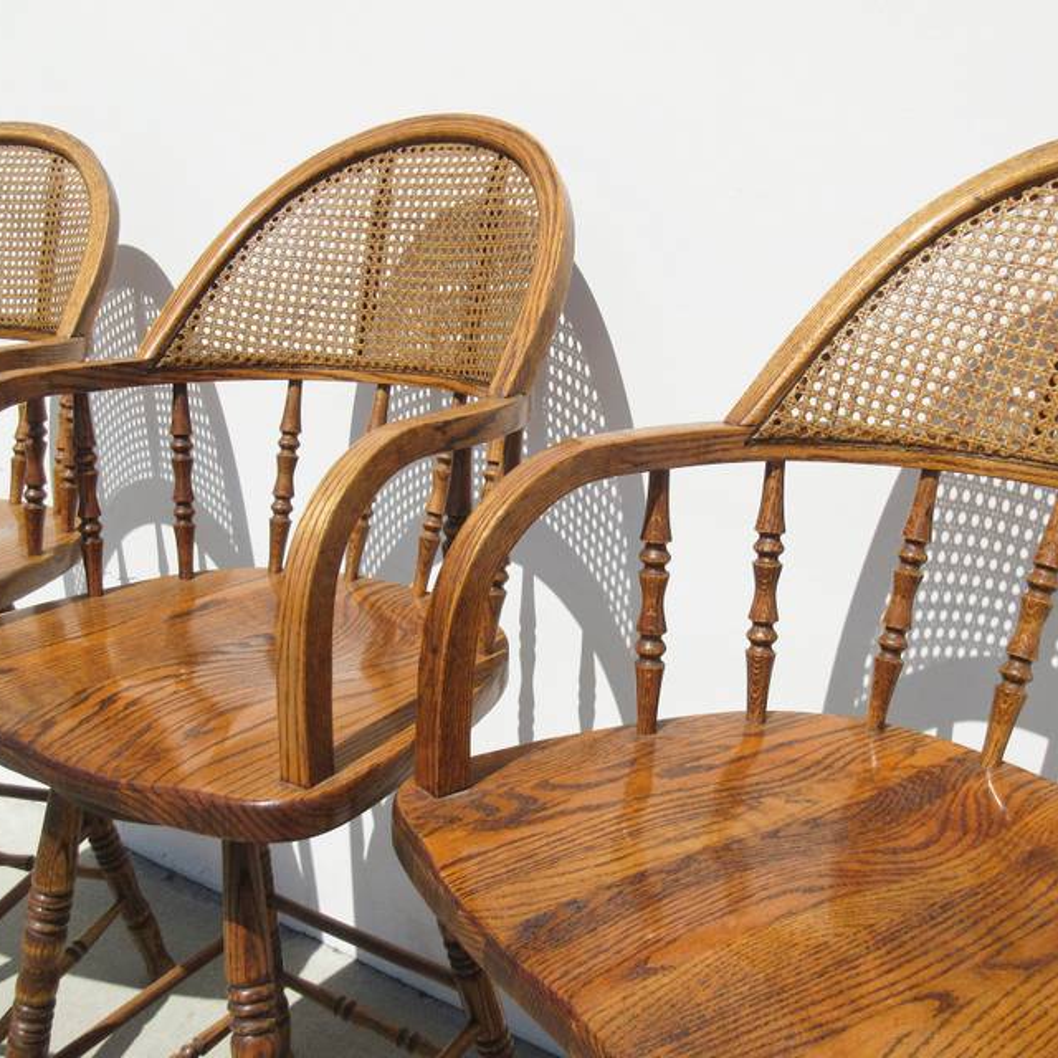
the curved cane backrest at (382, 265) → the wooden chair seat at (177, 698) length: 0.44 metres
